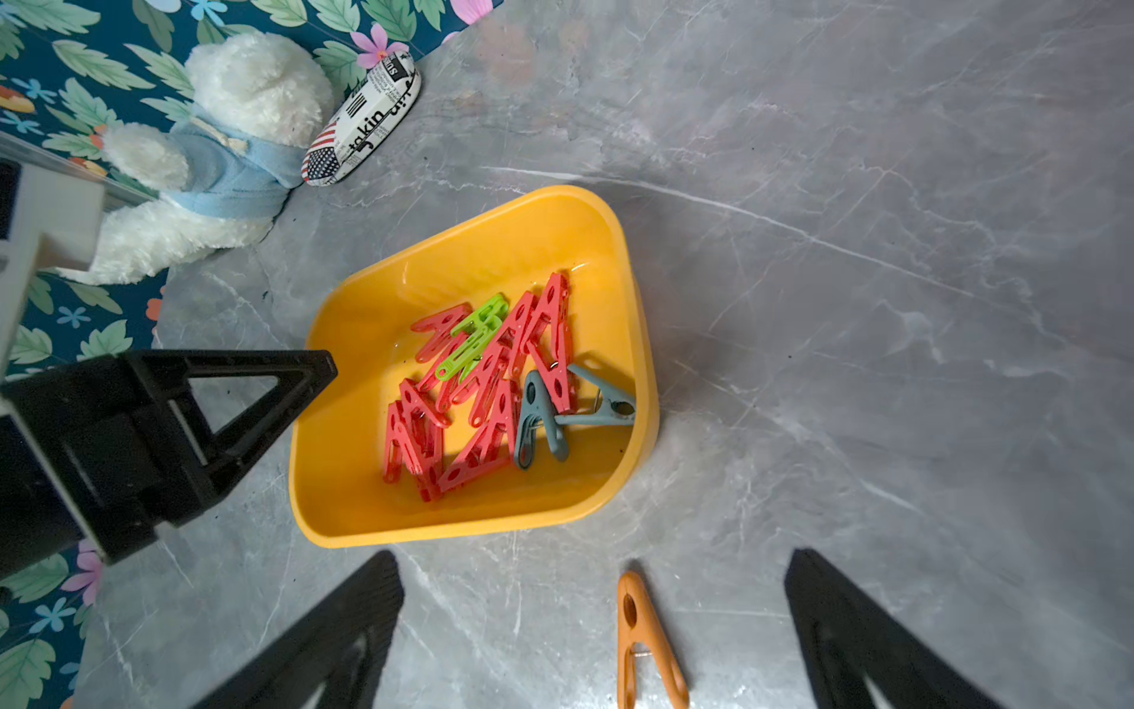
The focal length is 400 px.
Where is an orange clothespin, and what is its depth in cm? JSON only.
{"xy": [645, 639], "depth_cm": 19.4}
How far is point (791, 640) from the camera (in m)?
0.183
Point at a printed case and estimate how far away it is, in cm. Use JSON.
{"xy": [361, 128], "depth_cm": 39.6}
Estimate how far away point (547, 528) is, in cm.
24.4
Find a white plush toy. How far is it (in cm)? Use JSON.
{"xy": [214, 172], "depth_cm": 39.2}
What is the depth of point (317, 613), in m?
0.076
